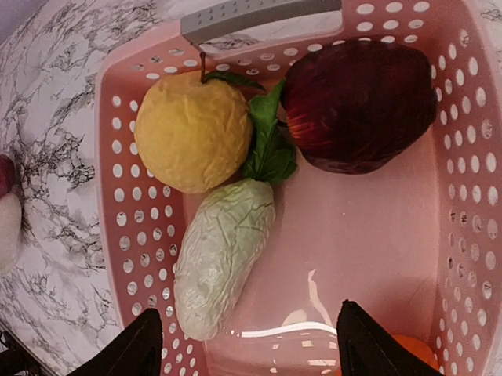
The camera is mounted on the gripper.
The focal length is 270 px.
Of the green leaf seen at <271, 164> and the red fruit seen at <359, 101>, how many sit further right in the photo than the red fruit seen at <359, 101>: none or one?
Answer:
None
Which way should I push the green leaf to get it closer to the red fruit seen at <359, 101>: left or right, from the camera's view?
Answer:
Right
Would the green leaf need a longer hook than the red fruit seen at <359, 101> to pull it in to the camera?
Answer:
Yes
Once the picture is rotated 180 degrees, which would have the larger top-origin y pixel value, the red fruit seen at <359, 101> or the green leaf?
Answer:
The red fruit
